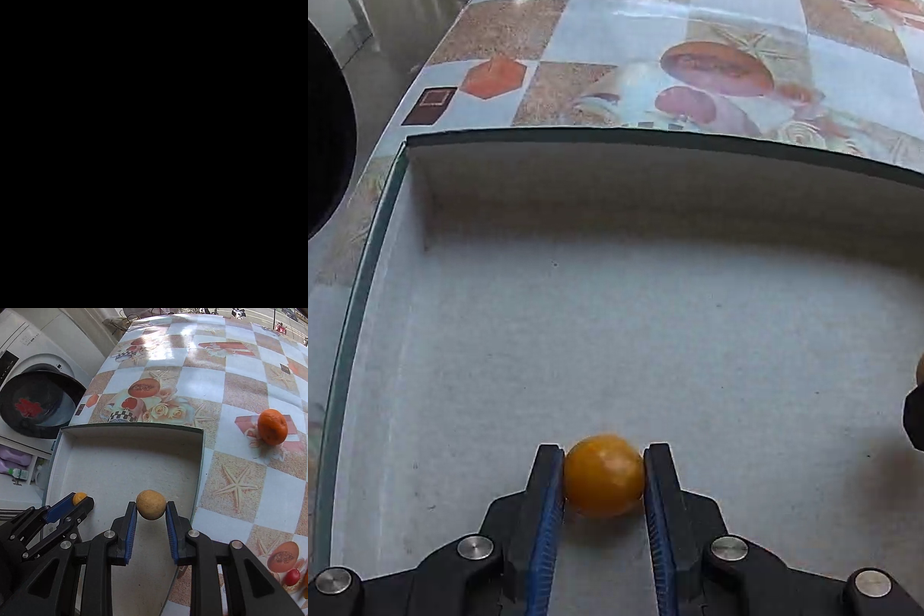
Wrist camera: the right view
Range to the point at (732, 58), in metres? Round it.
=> 0.20 metres
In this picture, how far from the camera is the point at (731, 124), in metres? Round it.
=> 0.18 metres
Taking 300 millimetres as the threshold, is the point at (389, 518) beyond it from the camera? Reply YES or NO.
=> NO
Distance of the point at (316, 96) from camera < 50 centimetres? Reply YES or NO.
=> YES
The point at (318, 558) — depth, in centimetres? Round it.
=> 9 centimetres
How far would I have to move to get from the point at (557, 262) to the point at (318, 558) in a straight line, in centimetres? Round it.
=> 12 centimetres
